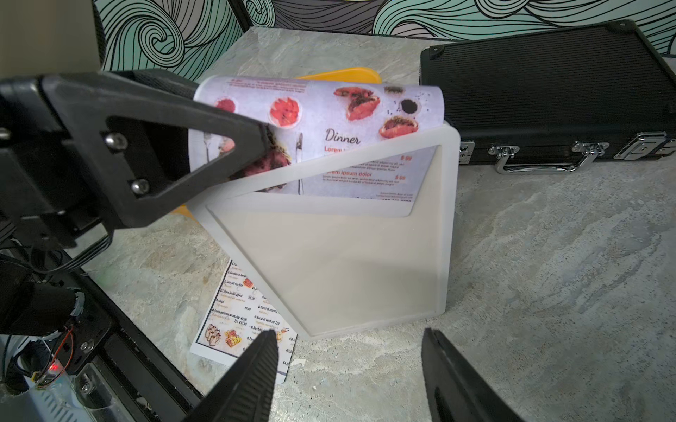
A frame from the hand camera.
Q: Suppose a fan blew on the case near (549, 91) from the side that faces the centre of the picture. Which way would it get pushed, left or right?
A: right
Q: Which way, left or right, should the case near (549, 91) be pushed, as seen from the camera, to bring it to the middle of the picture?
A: left
